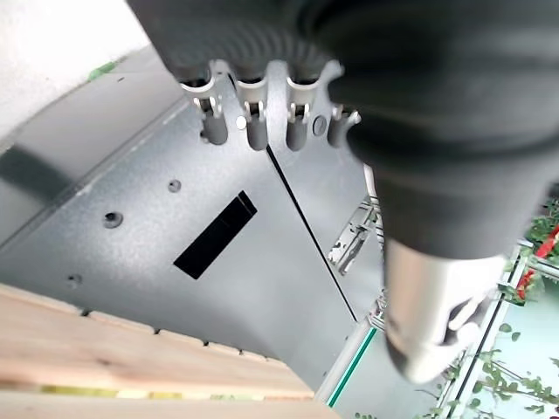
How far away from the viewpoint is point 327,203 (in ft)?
1.180

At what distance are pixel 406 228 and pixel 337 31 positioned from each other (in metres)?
0.044

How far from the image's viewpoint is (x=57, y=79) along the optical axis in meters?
0.443

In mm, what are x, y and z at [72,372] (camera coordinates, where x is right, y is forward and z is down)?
(-100, 128, 69)

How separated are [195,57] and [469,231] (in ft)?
0.283

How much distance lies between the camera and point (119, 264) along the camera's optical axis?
0.192 metres

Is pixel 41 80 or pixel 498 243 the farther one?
pixel 41 80

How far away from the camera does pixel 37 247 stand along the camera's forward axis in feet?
0.514

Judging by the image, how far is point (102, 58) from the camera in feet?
1.561

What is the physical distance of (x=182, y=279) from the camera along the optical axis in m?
0.234

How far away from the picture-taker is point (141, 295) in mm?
212

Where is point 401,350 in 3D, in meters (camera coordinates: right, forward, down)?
(0.041, 0.095, 0.043)

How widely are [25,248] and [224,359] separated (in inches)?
7.26

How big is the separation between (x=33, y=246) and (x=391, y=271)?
0.621 ft

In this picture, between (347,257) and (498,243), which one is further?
(347,257)

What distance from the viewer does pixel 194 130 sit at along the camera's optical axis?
0.663 ft

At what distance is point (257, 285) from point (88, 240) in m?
0.173

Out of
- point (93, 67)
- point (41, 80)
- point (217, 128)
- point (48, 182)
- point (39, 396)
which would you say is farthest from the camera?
point (93, 67)

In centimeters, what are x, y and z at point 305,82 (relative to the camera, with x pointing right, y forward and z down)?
(1.0, 13.1, -6.9)

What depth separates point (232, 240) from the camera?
10.31 inches

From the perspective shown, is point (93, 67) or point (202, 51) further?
point (93, 67)

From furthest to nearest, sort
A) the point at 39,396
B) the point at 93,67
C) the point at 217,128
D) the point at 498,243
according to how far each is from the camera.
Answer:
the point at 93,67 → the point at 217,128 → the point at 39,396 → the point at 498,243

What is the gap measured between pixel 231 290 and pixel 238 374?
0.253 ft
